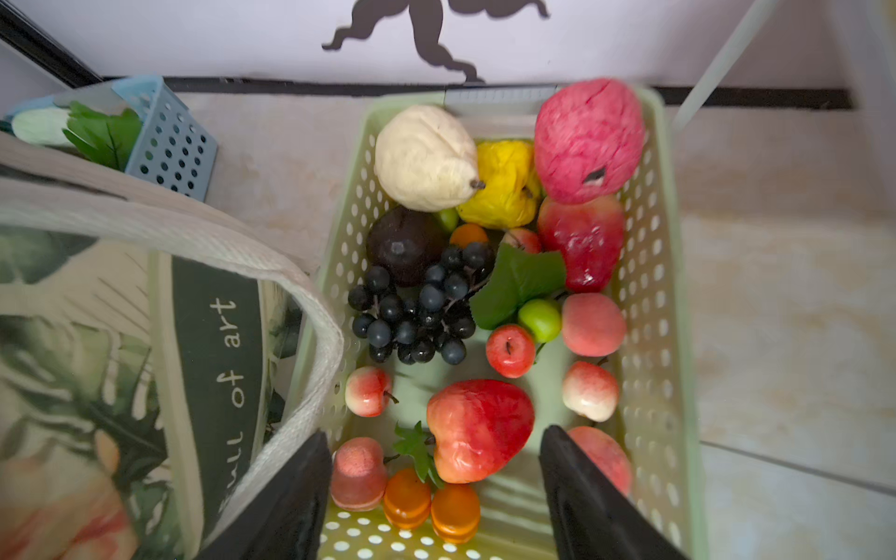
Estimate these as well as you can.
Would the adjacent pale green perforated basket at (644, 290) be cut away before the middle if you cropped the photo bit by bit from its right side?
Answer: Yes.
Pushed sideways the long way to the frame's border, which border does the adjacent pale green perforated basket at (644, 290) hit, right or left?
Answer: Left.
